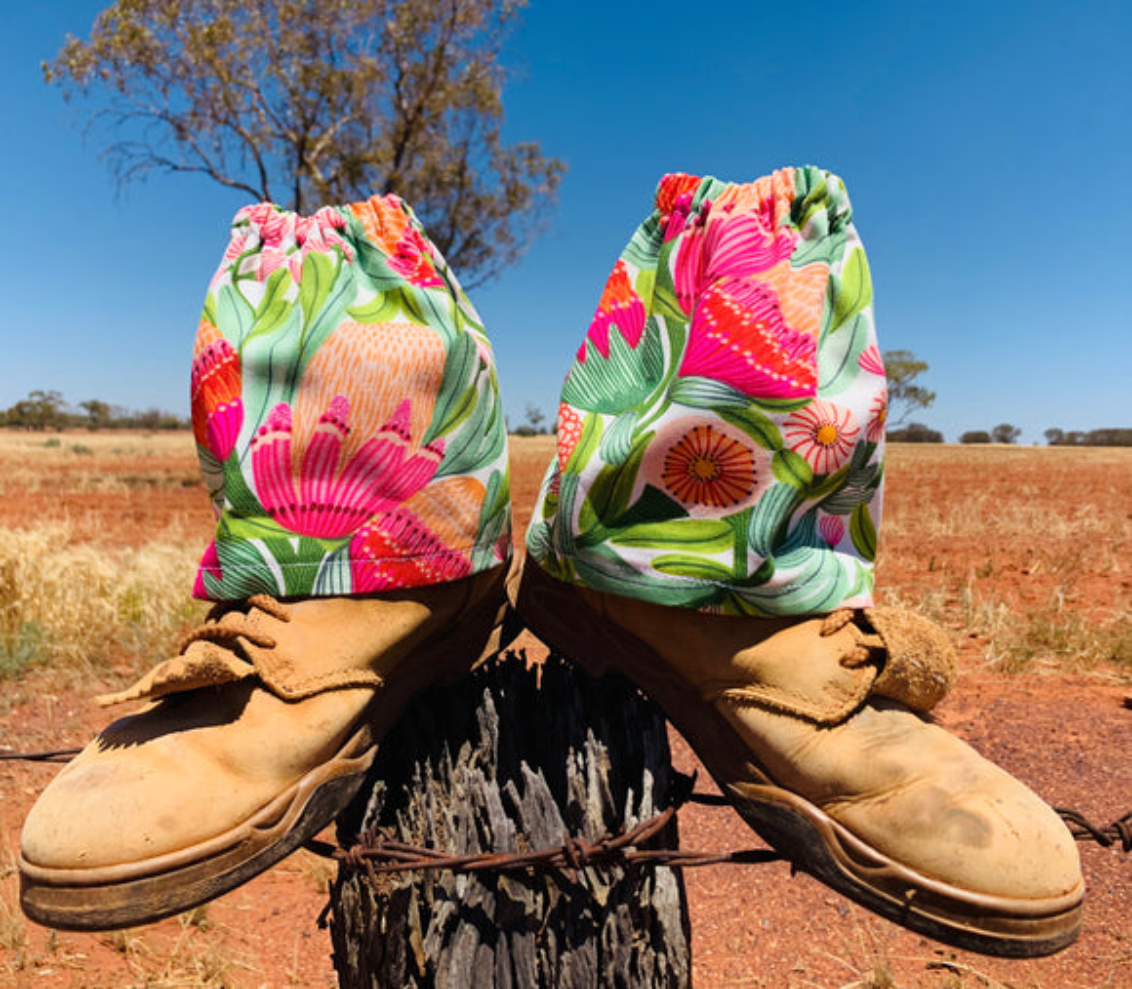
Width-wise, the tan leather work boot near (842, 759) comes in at 11.4 cm.
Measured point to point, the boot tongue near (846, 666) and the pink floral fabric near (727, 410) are 12.1 cm apart.
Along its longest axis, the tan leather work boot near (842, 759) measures 27.7 cm.
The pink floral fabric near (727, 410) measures 14.1 cm across.
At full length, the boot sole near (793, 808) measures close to 26.5 cm.
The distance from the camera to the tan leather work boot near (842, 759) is 41.2 cm.
